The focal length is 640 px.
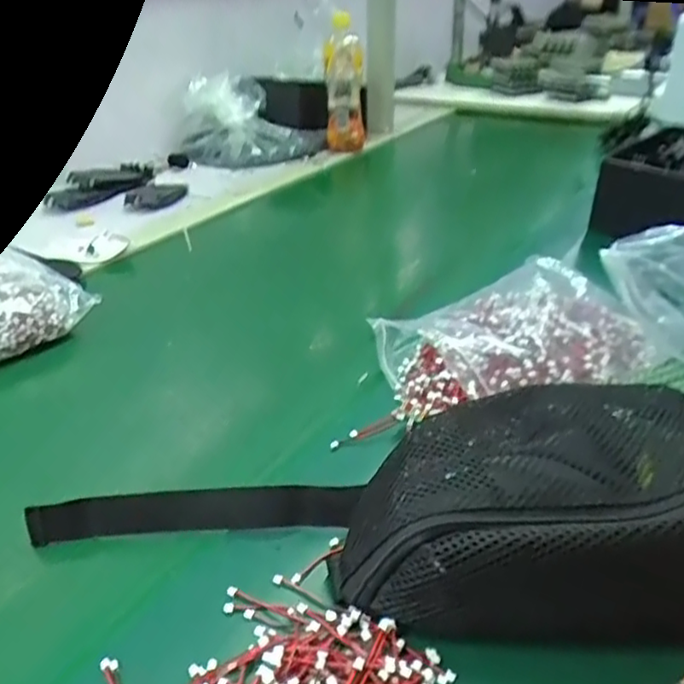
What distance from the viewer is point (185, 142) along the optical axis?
3.876ft

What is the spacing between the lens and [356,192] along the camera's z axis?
119.8cm

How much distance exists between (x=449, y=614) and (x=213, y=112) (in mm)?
1038

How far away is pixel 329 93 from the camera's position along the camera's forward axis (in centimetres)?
112.8

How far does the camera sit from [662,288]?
1.696ft

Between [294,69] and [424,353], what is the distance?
0.894m

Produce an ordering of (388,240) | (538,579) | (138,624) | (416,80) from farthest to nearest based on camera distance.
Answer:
(416,80) → (388,240) → (138,624) → (538,579)

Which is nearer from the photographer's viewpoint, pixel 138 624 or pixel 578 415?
pixel 138 624

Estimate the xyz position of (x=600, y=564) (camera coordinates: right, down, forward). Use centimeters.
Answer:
(11.7, 10.0, 29.0)

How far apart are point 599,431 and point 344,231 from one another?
0.936m

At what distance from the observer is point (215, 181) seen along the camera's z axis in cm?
105.3

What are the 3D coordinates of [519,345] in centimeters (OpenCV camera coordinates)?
(13.2, 0.3, 47.5)

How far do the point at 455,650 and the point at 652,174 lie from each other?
0.660 metres

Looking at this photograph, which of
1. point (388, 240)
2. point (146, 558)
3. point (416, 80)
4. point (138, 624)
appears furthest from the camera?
point (416, 80)

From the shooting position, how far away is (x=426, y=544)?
30.3cm

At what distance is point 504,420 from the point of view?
1.217 feet

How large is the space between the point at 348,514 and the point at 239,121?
92.4 cm

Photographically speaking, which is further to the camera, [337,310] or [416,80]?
[416,80]

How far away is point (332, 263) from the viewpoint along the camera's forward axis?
129.7cm

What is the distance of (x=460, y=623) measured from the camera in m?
0.313

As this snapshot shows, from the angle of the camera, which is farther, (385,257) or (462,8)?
(462,8)

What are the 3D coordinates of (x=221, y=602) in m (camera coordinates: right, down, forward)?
(-0.064, 0.138, 0.340)

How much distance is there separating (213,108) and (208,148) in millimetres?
70
